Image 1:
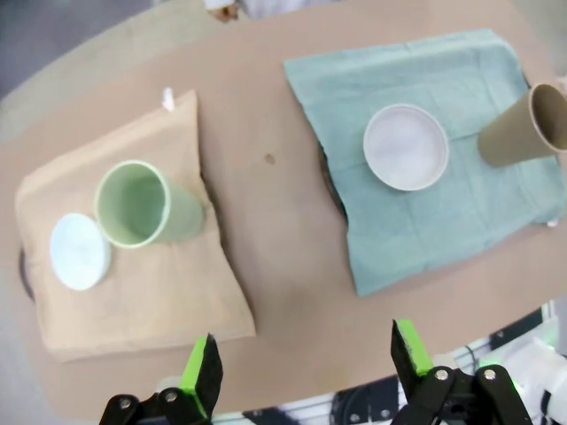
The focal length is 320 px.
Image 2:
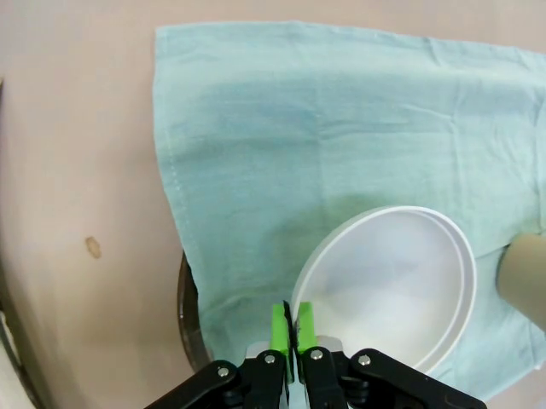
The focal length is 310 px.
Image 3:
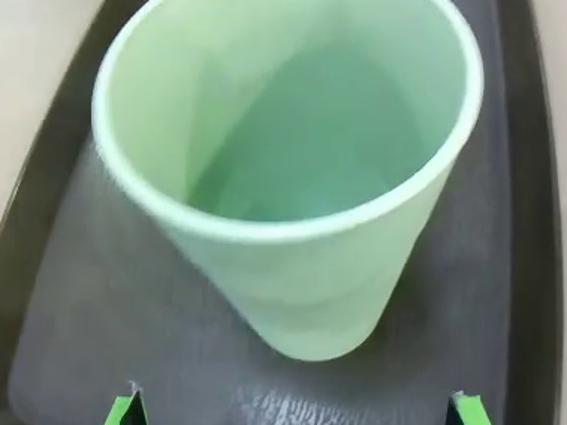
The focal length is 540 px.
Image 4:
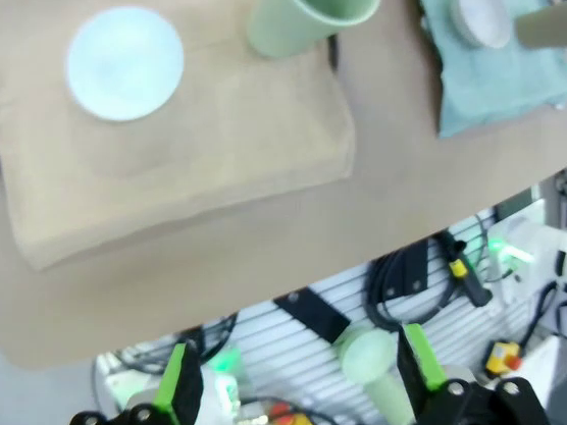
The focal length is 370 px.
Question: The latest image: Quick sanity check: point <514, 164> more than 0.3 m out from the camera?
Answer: yes

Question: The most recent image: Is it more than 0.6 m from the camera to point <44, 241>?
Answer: no

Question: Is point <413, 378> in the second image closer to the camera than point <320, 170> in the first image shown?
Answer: yes

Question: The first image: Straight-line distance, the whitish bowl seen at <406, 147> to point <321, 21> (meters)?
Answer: 0.261 m

